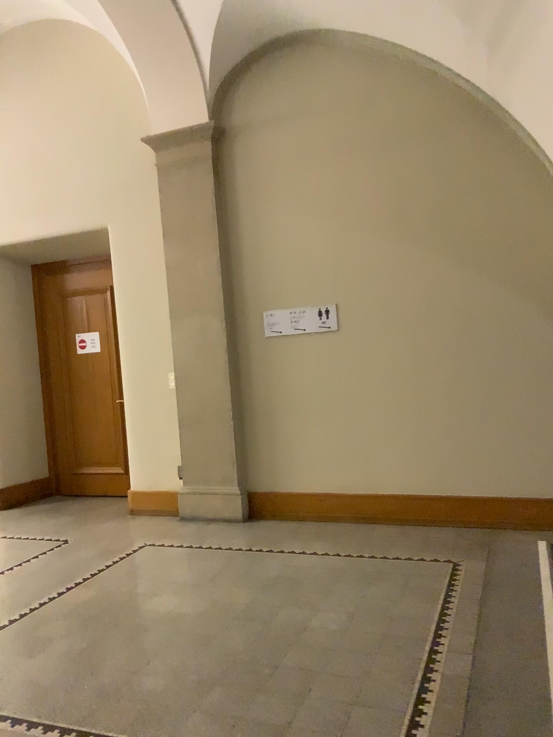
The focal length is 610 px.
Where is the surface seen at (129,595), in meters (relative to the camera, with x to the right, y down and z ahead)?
(-0.86, 1.39, 3.60)

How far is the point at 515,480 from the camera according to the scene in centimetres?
439

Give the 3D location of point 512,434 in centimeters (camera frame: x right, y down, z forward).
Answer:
(170, 53, 439)

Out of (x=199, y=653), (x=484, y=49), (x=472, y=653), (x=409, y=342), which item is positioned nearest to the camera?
(x=472, y=653)

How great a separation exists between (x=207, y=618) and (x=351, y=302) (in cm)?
259

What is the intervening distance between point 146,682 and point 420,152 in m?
3.86

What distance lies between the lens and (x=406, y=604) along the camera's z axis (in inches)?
127

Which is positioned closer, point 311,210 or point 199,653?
point 199,653

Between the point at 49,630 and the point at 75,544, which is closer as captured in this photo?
the point at 49,630

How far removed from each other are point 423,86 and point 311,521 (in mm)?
3416

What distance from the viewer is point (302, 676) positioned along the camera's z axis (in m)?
2.61

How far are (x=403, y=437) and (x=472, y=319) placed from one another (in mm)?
1028

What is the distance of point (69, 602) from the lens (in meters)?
3.57

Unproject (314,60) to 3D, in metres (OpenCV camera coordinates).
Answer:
(0.30, -2.36, 4.80)

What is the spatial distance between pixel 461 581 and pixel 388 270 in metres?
2.30

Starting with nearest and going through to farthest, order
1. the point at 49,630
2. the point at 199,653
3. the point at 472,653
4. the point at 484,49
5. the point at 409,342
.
the point at 472,653 < the point at 199,653 < the point at 49,630 < the point at 484,49 < the point at 409,342

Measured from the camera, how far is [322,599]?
340cm

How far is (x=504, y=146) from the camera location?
4.31m

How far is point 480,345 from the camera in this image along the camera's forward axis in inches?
175

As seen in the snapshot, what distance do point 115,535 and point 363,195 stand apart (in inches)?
130

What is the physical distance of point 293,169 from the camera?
493 centimetres

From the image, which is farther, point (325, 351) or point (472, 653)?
point (325, 351)

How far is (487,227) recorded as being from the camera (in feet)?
14.4
